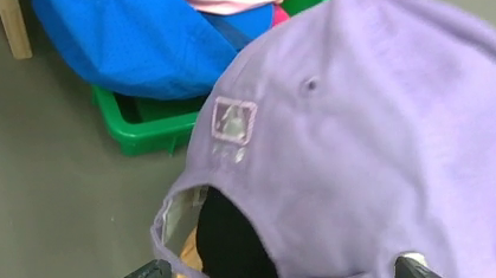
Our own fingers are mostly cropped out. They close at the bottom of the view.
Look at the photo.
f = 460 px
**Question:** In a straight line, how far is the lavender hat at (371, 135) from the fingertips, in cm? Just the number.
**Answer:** 5.7

